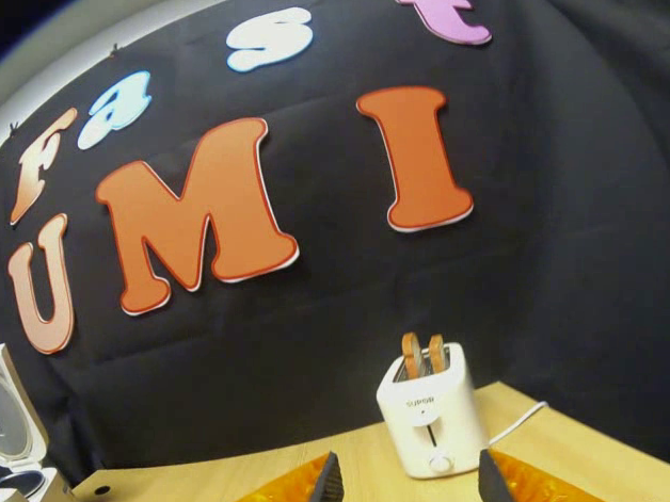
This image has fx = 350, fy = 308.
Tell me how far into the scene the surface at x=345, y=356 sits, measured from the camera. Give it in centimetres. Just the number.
56.5
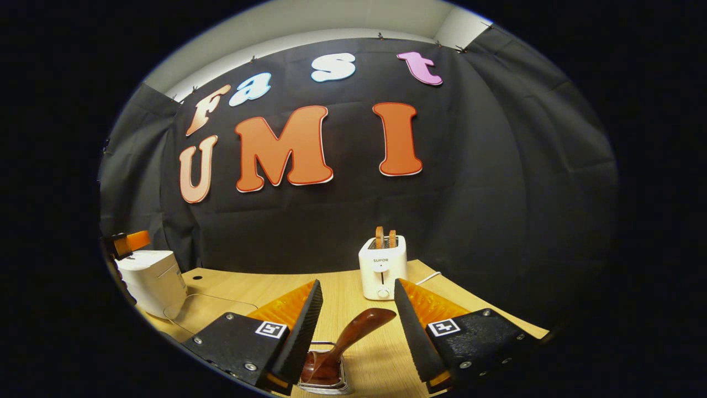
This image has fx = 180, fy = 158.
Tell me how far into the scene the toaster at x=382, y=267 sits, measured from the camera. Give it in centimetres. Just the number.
38.5
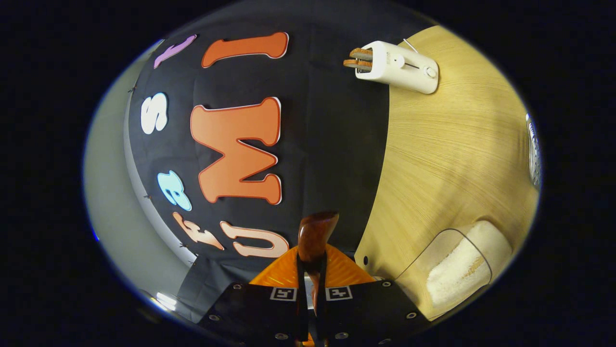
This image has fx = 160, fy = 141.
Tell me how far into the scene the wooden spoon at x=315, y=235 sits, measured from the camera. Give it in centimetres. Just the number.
9.8
